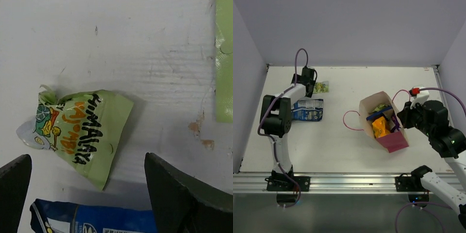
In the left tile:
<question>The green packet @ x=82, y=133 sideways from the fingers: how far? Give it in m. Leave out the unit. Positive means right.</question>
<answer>-0.007</answer>
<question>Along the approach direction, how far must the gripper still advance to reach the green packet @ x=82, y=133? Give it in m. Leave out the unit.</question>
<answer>0.039</answer>
